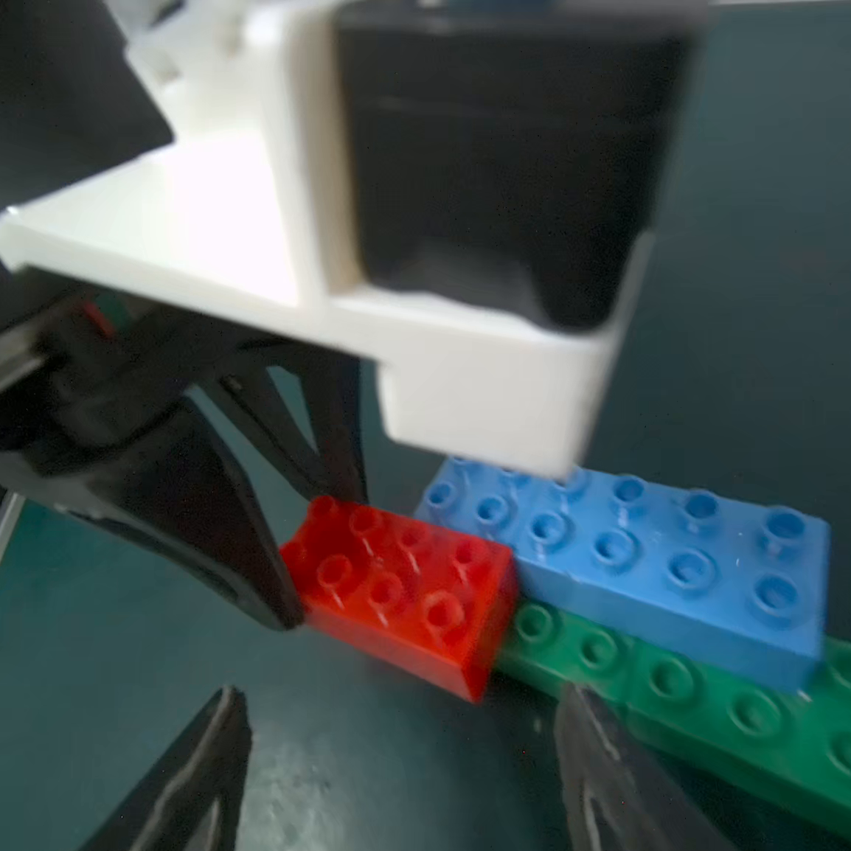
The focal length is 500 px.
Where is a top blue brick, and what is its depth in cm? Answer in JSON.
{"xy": [695, 569], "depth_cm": 11.8}
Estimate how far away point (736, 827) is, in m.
0.12
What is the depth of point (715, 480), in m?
0.18
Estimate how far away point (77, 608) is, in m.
0.23
